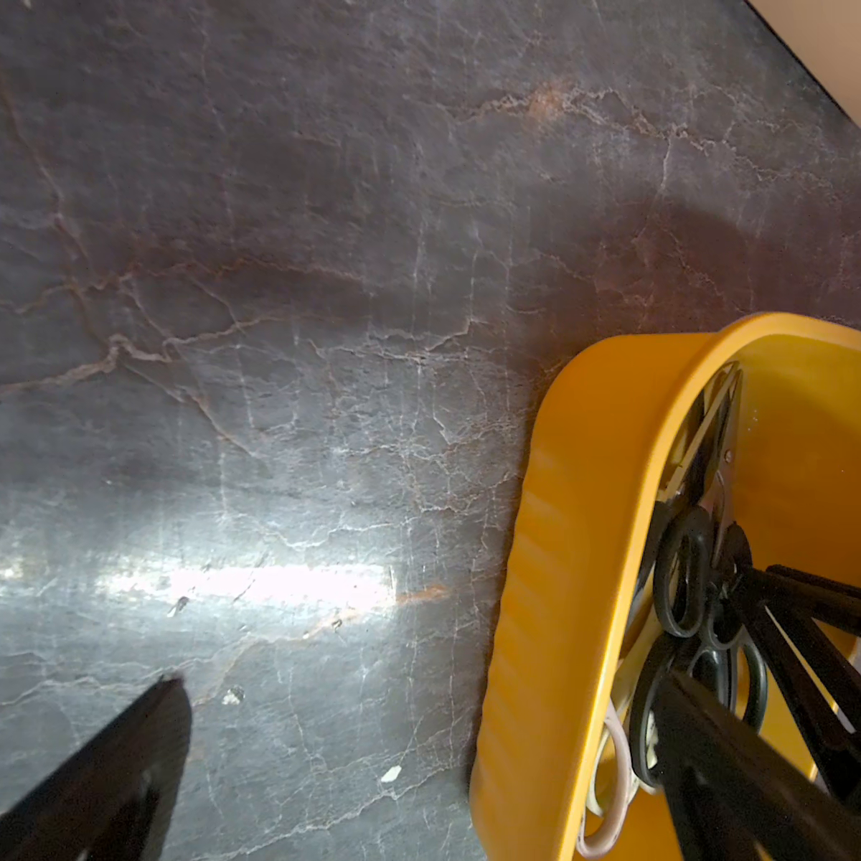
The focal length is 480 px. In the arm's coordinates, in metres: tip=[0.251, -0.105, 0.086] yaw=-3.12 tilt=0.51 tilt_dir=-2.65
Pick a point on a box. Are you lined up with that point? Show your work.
Box: at (557, 522)
Spot straight below the gripper: (319, 537)
Error right in the picture ≈ 0.072 m
Error up in the picture ≈ 0.003 m
Picture right, in the arm's axes = (cos(yaw), sin(yaw)) = (cos(-3.12), sin(-3.12)) = (-1.000, -0.022)
Picture up, in the arm's axes = (-sin(yaw), cos(yaw)) = (0.022, -1.000)
Move = error right × picture right + error up × picture up = 0.072 × (-1.000, -0.022) + 0.003 × (0.022, -1.000) = (-0.072, -0.005) m
Target = tip + move = (0.251, -0.105) + (-0.072, -0.005) = (0.179, -0.110) m
Length of the move = √((-0.072)² + (-0.005)²) = 0.072 m
Lined up (within 0.02 m)? 0.072 ≥ 0.02, so no
